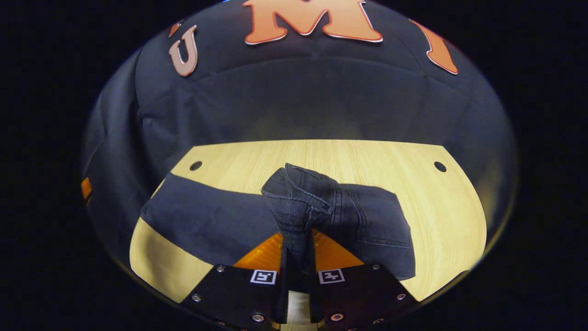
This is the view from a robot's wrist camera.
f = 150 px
Estimate how far from the lens the point at <364, 202> is. Use centimeters. Leave out the unit.
=> 21.5
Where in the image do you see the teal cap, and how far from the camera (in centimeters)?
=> teal cap not found
Which is further into the scene, the point at <385, 250> or the point at <223, 82>?
=> point at <223, 82>
